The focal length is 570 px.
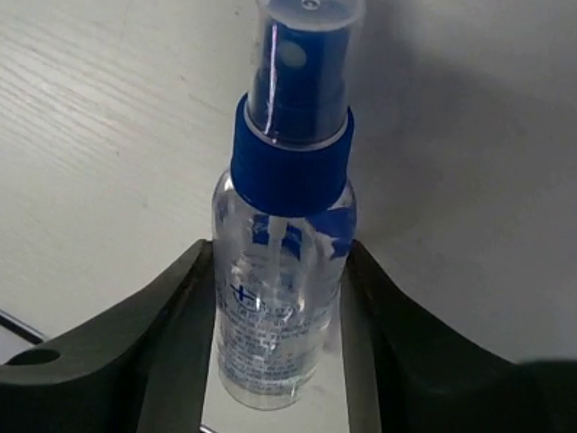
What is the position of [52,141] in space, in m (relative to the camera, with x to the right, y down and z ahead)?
(-0.073, -0.024, 0.177)

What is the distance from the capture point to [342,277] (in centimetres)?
13.7

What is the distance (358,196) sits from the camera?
0.136 meters

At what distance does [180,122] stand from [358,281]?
0.210 ft

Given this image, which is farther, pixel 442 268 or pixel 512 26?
pixel 442 268

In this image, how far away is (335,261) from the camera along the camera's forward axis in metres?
0.126

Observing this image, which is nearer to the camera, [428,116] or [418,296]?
[428,116]

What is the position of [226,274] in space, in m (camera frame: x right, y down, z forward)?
(-0.014, 0.013, 0.132)

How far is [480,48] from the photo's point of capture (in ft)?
0.320

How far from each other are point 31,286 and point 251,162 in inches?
8.16

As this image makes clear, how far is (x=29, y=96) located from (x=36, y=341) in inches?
7.83

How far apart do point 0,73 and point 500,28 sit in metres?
0.139

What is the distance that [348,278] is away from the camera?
0.122 meters

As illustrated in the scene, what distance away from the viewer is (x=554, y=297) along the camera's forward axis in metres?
0.132

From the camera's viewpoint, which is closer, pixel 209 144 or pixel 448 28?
pixel 448 28

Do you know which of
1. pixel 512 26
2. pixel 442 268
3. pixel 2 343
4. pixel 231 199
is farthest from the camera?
pixel 2 343

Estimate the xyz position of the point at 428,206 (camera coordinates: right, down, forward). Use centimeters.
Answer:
(3.2, -0.2, 12.9)

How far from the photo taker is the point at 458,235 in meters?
0.132

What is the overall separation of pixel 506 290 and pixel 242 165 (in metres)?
0.074

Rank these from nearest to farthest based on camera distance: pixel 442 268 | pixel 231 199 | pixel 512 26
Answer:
1. pixel 512 26
2. pixel 231 199
3. pixel 442 268

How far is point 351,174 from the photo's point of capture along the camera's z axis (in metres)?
0.132

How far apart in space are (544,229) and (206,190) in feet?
0.291

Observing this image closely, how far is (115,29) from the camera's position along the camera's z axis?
132 mm
